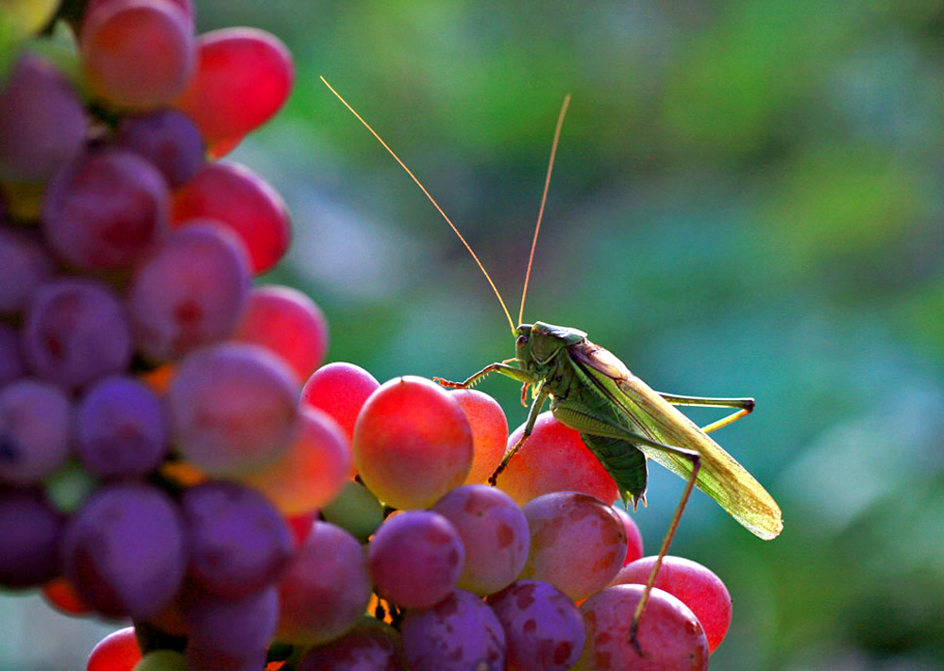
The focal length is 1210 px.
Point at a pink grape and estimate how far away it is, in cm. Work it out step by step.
Position in the image: (412, 443)
Opposite edges: (409, 376), (414, 507)
Span in the image = sqrt((414 - 409)^2 + (507 - 376)^2) = 131 px
True span: about 2.0 cm
Distance from the camera = focal length * true span / span in the image = 1210 * 2.0 / 131 = 18.5 cm
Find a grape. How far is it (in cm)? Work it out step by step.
Position in the image: (189, 292)
Opposite edges: (145, 354), (230, 233)
Span in the image = sqrt((230 - 145)^2 + (354 - 233)^2) = 148 px
True span: about 1.8 cm
Distance from the camera = focal length * true span / span in the image = 1210 * 1.8 / 148 = 14.7 cm
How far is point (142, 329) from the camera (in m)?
0.151
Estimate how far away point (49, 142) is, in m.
0.148
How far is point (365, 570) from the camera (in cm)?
17.3
